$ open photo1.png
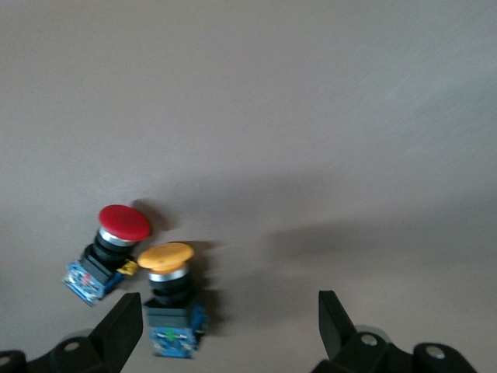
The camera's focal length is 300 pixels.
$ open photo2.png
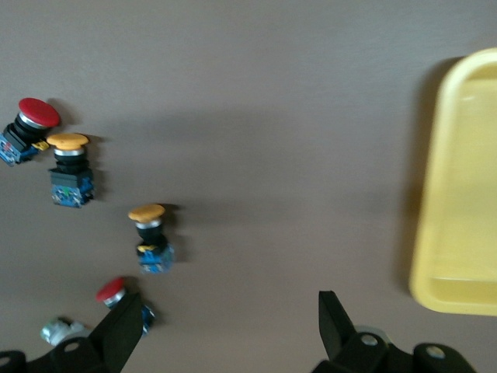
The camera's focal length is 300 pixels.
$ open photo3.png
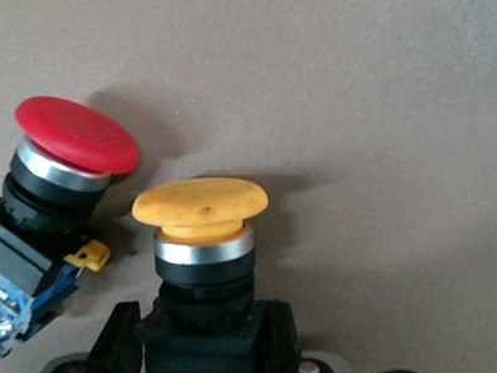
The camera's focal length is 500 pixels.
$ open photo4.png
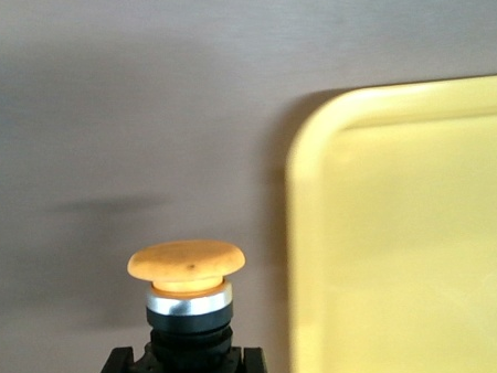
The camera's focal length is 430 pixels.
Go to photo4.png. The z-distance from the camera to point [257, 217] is 24.1 cm.
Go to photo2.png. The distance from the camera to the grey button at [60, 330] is 42.7 cm.
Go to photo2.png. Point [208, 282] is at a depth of 38.3 cm.
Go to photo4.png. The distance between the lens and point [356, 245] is 25.8 cm.
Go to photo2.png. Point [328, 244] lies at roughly 34.7 cm from the camera.
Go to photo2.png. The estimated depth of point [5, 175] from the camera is 37.3 cm.
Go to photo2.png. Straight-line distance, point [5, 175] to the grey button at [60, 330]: 22.9 cm.
